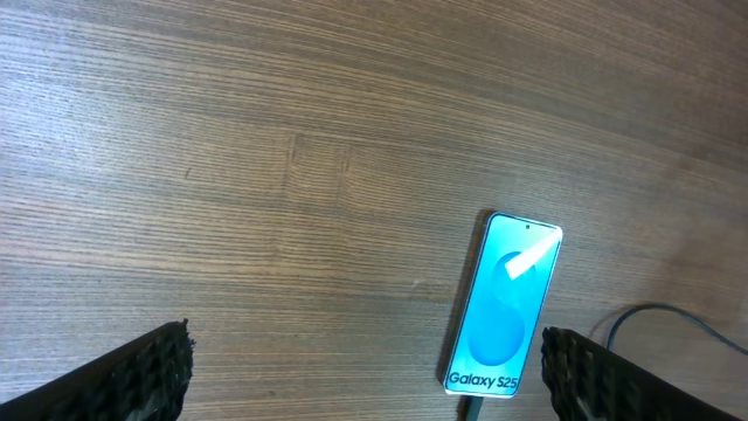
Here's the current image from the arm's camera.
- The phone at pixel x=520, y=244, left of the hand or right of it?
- Right for the phone at pixel x=520, y=244.
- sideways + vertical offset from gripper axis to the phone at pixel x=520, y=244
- It's 114 mm right and 81 mm down.
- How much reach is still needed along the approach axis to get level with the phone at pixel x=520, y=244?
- Approx. 183 mm.
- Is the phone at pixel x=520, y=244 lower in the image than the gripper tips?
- No.
